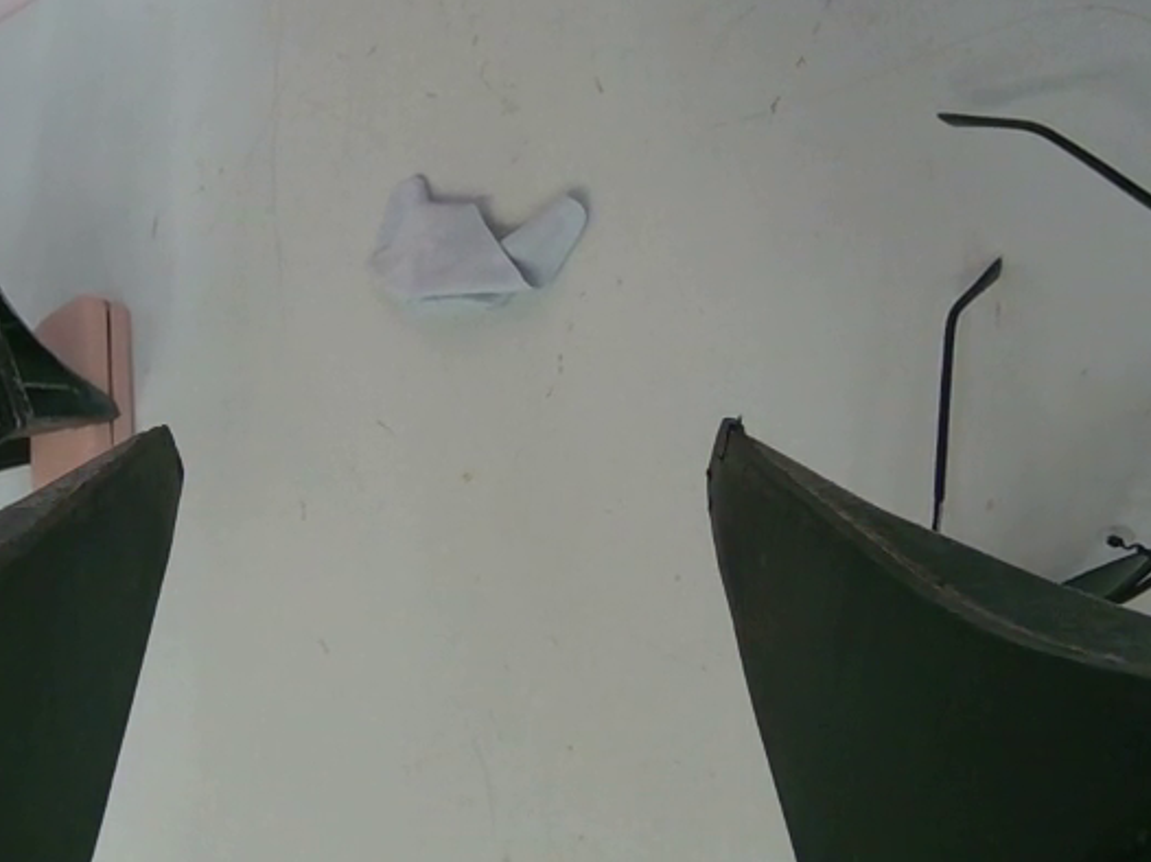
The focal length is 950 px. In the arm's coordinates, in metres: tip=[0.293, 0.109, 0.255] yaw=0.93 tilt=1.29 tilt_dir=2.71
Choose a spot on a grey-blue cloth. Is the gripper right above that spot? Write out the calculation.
Grey-blue cloth: at (445, 268)
Where the gripper would land: (848, 568)
Offset right in the image ≈ -0.162 m
Offset up in the image ≈ 0.151 m
Image right, in the arm's axes = (cos(yaw), sin(yaw)) = (cos(0.93), sin(0.93)) = (0.598, 0.802)
Image up, in the arm's axes = (-sin(yaw), cos(yaw)) = (-0.802, 0.598)
Move = offset right × image right + offset up × image up = -0.162 × (0.598, 0.802) + 0.151 × (-0.802, 0.598) = (-0.218, -0.040) m
New position = tip + move = (0.293, 0.109) + (-0.218, -0.040) = (0.075, 0.069) m
Distance to move = √((-0.218)² + (-0.040)²) = 0.222 m
Lined up (within 0.02 m)? 0.222 ≥ 0.02, so no
